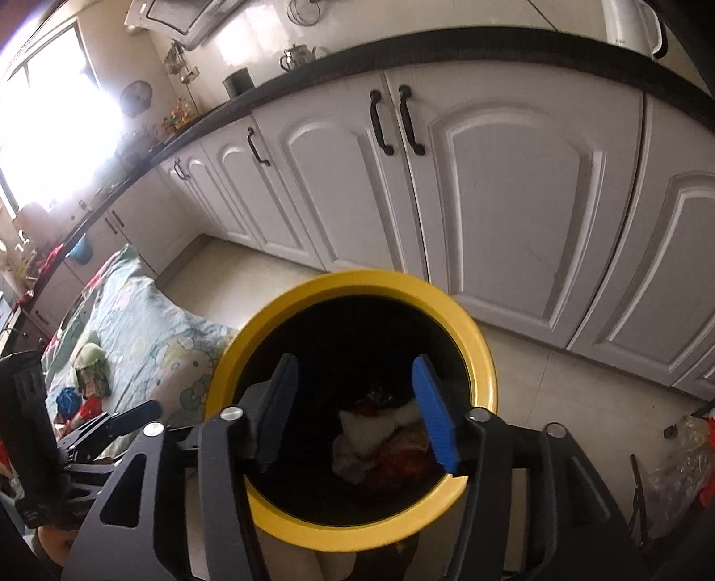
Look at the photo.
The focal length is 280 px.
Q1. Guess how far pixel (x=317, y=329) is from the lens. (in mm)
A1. 330 millimetres

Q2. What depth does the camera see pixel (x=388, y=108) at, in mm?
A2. 380 millimetres

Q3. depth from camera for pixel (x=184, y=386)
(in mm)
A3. 224 millimetres

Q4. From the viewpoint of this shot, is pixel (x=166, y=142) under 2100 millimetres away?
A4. Yes

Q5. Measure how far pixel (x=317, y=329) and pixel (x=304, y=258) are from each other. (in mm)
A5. 713 millimetres

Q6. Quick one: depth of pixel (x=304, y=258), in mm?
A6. 1006 millimetres

